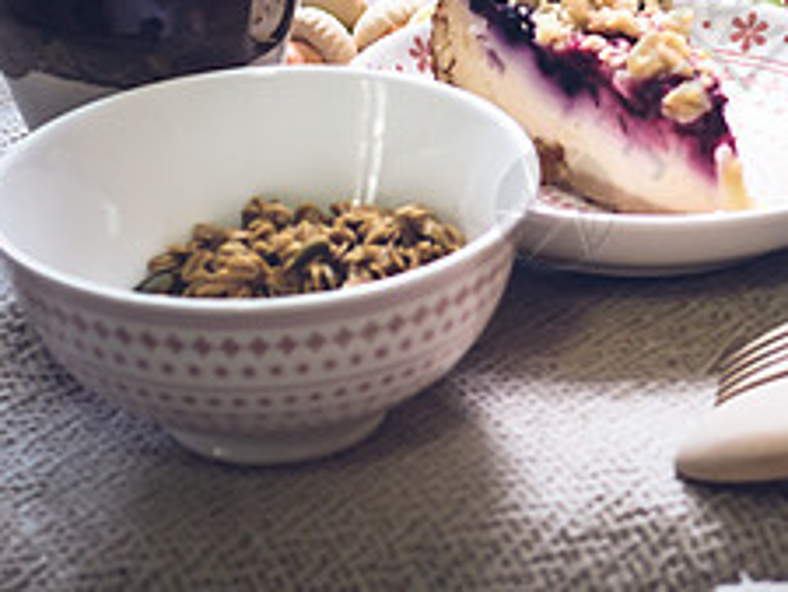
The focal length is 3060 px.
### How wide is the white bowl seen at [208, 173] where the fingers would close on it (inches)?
4.3 inches

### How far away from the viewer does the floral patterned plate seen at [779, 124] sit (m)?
0.754 meters

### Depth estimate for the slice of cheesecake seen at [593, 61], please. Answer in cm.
70.0 centimeters

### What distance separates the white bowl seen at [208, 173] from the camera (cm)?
67.6 centimeters

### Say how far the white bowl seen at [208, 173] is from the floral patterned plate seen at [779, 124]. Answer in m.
0.150 meters

